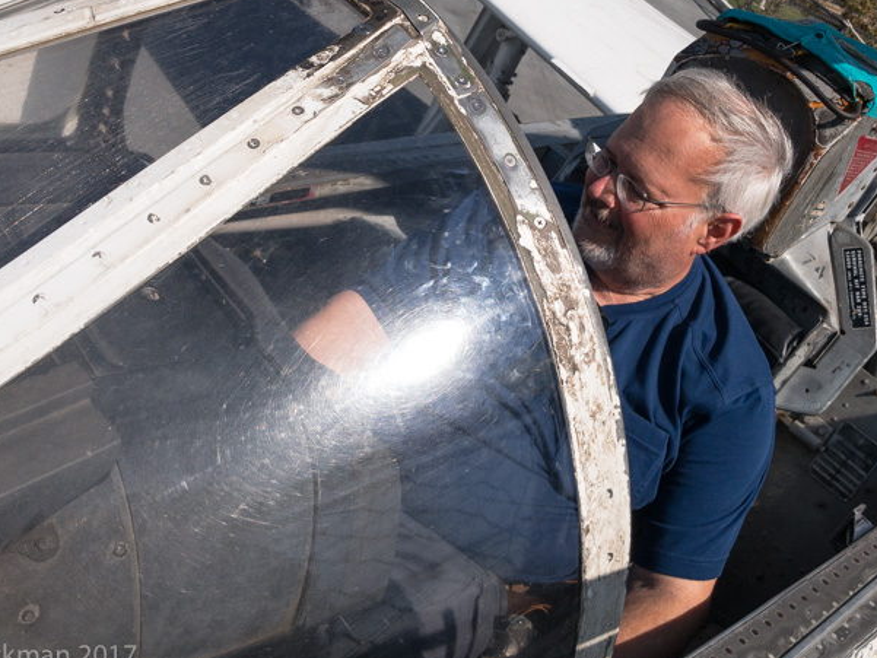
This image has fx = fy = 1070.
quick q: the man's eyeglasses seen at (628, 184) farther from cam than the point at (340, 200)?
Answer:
yes
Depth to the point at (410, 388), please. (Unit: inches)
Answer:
It's about 39.2 inches away.
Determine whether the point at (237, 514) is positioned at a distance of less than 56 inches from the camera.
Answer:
yes
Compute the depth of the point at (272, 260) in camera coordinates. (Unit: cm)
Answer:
Roughly 98.6 centimeters from the viewpoint.
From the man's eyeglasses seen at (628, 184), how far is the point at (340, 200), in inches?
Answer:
Somewhere around 13.5 inches.
